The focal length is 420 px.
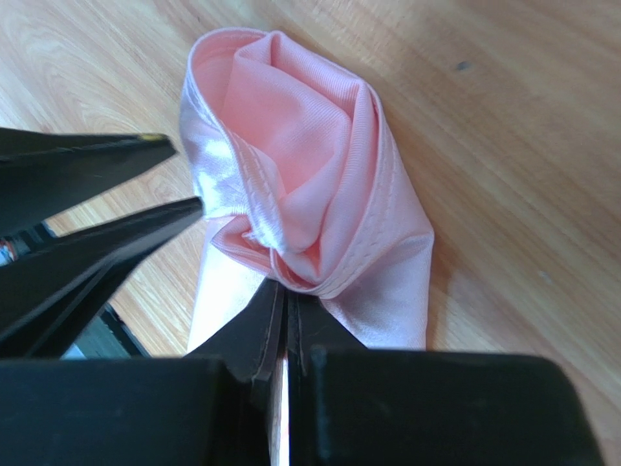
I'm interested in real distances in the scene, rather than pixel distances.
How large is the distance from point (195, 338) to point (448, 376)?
245mm

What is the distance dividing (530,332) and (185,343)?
21.8cm

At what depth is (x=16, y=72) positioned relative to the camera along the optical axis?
0.849 ft

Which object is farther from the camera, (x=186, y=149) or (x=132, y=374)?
(x=186, y=149)

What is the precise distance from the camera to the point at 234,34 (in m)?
0.12

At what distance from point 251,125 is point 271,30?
3.3 centimetres

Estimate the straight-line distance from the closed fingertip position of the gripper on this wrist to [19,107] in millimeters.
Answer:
256

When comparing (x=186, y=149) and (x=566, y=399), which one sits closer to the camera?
(x=566, y=399)

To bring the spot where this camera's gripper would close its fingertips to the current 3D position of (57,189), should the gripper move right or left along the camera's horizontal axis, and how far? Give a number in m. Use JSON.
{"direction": "left", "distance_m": 0.069}

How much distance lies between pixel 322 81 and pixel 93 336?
14.99 inches

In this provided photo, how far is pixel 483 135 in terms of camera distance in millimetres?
105

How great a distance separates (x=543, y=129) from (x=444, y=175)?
1.02 inches

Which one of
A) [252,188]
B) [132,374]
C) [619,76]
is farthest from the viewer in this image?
[252,188]

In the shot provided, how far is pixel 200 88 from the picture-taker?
118 mm

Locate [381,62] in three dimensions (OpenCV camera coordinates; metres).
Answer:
(0.019, -0.045, 0.112)

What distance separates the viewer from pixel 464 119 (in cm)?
10.6

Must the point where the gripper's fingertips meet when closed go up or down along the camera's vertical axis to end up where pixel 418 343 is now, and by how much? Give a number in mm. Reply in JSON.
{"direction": "down", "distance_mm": 18}

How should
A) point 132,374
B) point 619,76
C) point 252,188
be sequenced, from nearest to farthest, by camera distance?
point 132,374 < point 619,76 < point 252,188

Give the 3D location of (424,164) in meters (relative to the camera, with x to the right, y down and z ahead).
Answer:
(0.031, -0.019, 0.117)

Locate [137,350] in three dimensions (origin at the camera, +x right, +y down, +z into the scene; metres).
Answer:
(-0.152, 0.103, 0.356)

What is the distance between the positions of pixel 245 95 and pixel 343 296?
66 millimetres

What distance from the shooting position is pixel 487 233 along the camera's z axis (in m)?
0.12

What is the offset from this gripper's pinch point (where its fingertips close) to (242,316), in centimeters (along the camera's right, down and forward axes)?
(-0.7, 0.4, -4.9)

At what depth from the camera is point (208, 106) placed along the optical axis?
11.5cm

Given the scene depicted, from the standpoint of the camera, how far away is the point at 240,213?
0.413 ft

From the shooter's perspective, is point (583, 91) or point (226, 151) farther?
point (226, 151)

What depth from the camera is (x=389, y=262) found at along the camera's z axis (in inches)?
4.83
